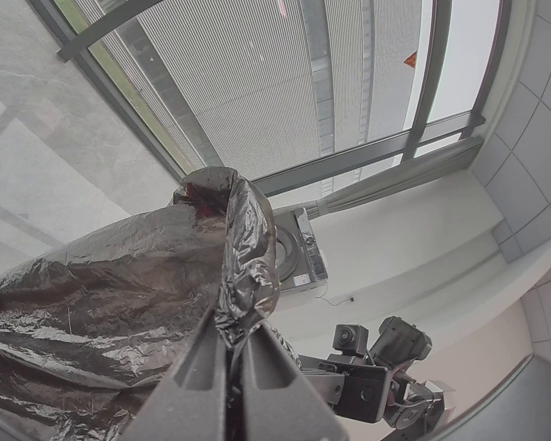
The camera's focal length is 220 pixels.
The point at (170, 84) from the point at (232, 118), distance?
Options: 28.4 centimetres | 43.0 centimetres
43.0 centimetres
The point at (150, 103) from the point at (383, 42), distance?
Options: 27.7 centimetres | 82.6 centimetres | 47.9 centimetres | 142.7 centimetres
142.7 centimetres
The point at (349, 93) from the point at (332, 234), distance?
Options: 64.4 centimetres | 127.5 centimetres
127.5 centimetres
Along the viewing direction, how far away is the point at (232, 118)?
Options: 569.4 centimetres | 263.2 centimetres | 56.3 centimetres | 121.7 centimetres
121.7 centimetres
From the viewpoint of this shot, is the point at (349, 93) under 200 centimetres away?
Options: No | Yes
Yes
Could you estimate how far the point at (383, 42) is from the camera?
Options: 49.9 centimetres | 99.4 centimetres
99.4 centimetres
